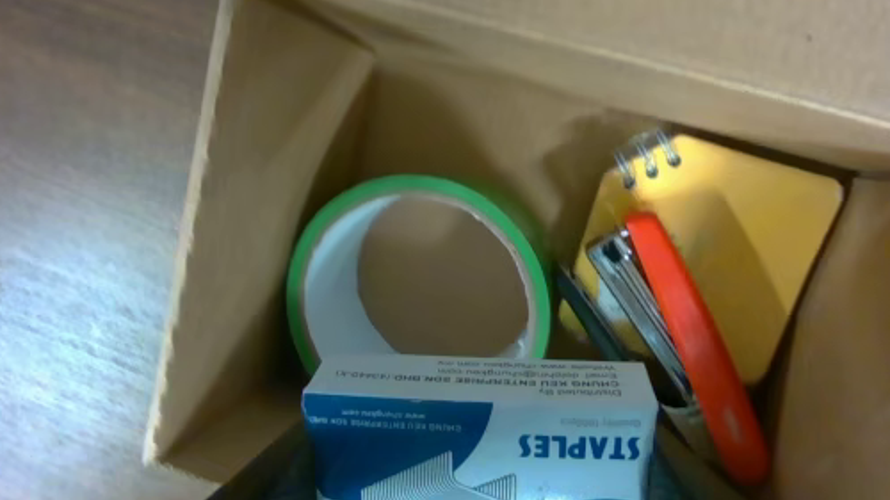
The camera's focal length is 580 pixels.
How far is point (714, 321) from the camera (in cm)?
21.0
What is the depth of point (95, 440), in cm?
28.0
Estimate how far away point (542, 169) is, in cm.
22.5
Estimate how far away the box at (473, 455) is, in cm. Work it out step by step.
Physical span ≈ 4.8 cm
Edges: (315, 455), (650, 455)
Span in the image = 650 − 315 = 335 px
Distance from the camera = focal length × physical span / span in the image = 580 × 4.8 / 335 = 8.3 cm
